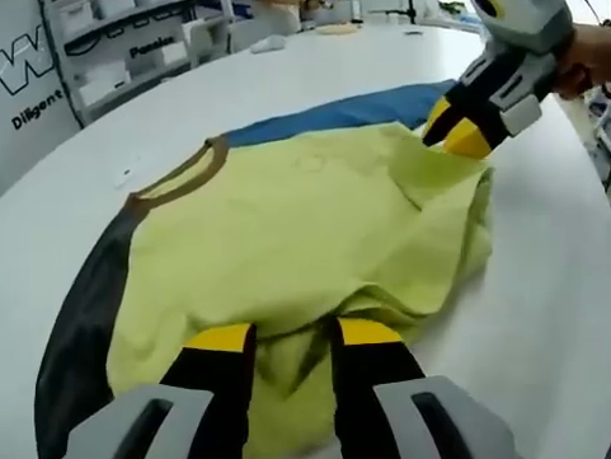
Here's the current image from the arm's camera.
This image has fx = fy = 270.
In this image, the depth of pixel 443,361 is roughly 12.0 cm.
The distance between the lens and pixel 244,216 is 21.8 cm.
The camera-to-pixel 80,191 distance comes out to 30.8 cm.
